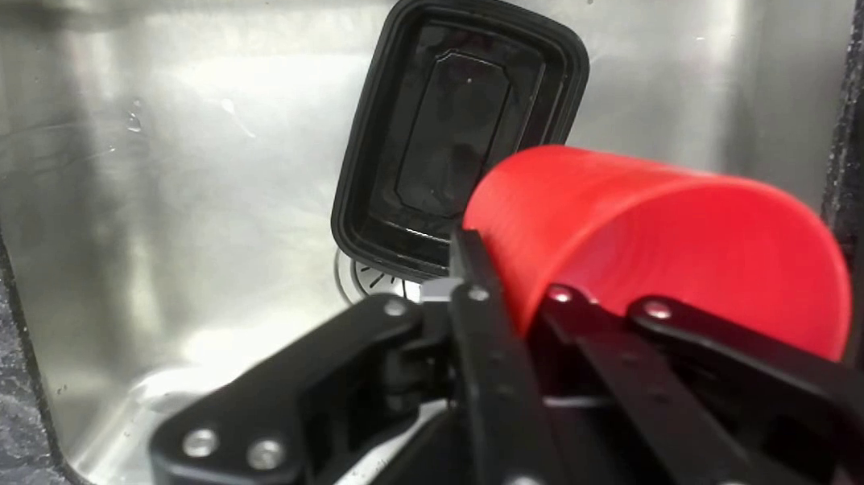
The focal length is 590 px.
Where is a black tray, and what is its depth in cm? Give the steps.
Position in the image: (477, 69)
Opposite edges: (409, 278), (501, 2)
Apparent size = √((501 − 409)² + (278 − 2)²) = 291 px
True size ≈ 22.7 cm
Distance = focal length × true size / apparent size = 590 × 22.7 / 291 = 46.0 cm
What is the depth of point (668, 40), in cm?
45.2
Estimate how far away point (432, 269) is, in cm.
49.5
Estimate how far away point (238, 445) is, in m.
0.08
